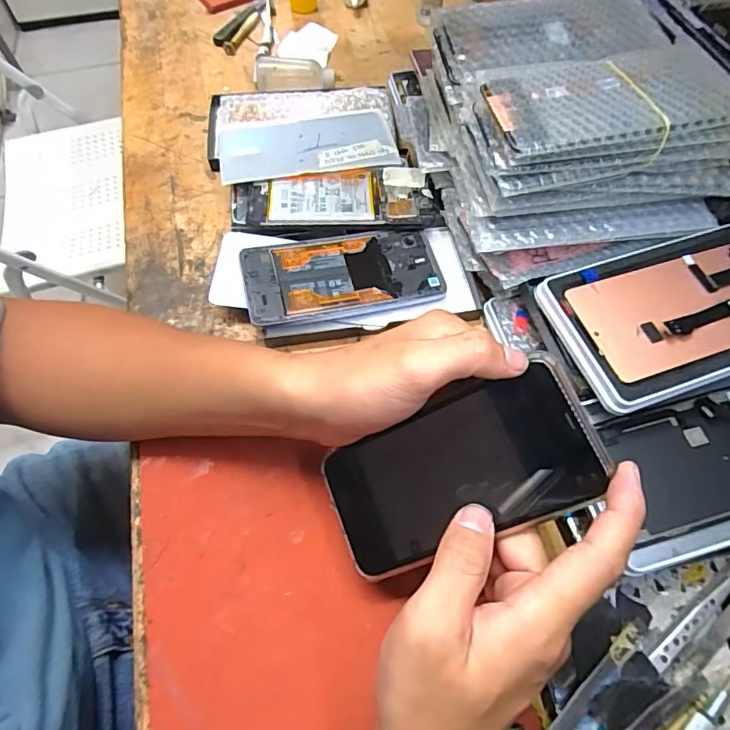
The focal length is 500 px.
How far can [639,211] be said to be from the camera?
0.367 meters

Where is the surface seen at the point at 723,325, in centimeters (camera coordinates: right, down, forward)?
(23.8, -2.8, 33.5)

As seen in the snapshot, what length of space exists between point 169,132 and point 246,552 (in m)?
0.415

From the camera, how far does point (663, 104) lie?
320mm

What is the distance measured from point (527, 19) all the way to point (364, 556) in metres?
0.407

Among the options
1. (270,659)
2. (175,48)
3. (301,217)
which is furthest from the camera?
(175,48)

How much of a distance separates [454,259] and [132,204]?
0.307 meters

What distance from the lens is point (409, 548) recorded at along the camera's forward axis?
289 mm

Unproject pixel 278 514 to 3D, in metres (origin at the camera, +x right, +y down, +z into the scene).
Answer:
(-0.057, 0.095, 0.337)

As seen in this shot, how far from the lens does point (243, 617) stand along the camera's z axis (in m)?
0.312

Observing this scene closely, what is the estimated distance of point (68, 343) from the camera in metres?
0.319

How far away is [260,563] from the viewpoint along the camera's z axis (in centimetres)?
32.5

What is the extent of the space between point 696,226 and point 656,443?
16.7 centimetres

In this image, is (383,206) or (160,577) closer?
(160,577)

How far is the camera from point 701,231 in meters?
0.365

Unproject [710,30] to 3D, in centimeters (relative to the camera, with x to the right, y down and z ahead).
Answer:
(27.1, -26.3, 37.1)

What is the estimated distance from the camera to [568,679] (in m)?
0.304

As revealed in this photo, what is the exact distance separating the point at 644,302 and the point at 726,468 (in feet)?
0.377

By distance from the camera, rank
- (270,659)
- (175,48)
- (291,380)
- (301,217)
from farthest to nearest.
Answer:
(175,48) > (301,217) > (270,659) > (291,380)

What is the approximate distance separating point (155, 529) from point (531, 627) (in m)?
0.232

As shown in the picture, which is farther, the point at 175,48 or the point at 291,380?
the point at 175,48

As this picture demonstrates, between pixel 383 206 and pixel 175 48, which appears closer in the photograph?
pixel 383 206

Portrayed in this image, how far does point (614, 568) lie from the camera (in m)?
0.225
